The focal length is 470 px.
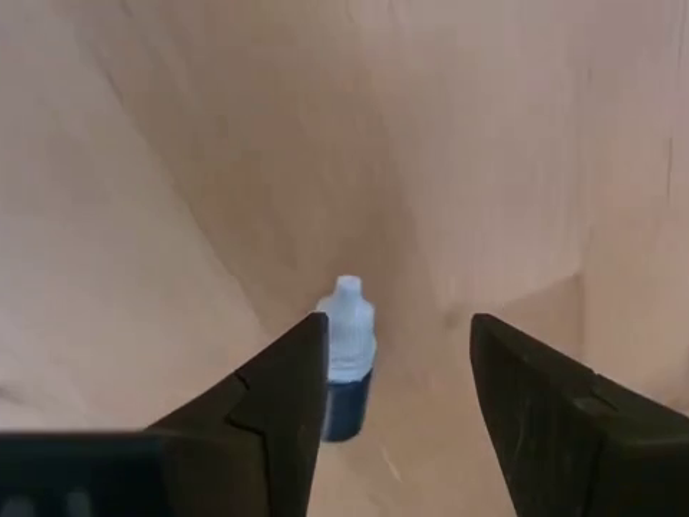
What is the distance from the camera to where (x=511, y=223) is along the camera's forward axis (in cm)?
12.5

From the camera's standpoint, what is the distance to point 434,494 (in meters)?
0.19

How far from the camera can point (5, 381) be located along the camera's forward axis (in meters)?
0.12

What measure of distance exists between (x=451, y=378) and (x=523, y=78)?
0.09m

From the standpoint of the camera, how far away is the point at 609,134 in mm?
117

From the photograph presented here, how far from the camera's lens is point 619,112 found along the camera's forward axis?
0.11 metres

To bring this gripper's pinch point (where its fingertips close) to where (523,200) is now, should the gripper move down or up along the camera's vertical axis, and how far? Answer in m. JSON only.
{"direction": "up", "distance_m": 0.034}

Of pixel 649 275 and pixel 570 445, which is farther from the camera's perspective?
pixel 649 275

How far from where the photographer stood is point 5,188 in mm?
93

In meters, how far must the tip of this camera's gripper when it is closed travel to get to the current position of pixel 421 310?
0.03

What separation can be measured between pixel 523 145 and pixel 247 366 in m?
0.08

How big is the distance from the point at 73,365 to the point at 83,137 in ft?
0.19

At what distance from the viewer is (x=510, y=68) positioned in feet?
0.34

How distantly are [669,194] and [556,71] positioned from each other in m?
0.06

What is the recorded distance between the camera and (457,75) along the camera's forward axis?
0.10 meters

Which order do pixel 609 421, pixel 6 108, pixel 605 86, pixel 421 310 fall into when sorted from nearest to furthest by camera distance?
pixel 609 421
pixel 6 108
pixel 605 86
pixel 421 310

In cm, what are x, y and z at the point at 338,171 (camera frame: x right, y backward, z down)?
(-0.1, -10.6, -2.0)

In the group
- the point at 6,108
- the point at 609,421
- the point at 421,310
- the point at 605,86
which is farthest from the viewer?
the point at 421,310

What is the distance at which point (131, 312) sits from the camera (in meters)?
0.11

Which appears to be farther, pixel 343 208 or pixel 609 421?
pixel 343 208

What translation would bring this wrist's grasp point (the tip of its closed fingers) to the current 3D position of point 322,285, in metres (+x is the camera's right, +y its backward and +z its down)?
(-0.022, -0.013, -0.012)

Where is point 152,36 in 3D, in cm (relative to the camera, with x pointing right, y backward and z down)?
(-3.4, -8.5, -4.0)

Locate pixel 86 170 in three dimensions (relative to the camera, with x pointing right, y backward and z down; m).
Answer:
(-0.051, -0.094, -0.017)

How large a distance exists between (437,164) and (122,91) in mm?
68

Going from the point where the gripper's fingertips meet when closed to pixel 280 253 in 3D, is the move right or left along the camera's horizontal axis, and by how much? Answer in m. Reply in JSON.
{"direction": "left", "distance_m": 0.031}

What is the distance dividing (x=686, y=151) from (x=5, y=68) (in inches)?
6.33
